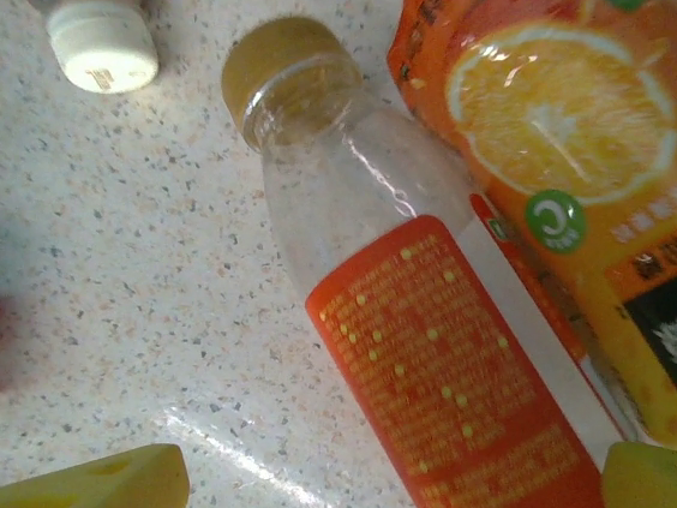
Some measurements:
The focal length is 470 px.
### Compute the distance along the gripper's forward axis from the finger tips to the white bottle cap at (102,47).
0.112 m

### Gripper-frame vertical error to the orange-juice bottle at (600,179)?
Up: 0.051 m

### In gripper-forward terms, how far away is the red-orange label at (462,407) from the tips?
0.009 m

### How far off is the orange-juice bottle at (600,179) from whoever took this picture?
0.095 m

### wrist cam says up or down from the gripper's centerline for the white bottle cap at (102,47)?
Up

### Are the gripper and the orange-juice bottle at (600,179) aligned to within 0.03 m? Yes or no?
No

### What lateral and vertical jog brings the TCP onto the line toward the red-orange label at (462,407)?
Right: 0.015 m, up: 0.007 m

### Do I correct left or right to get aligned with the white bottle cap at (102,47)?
Left

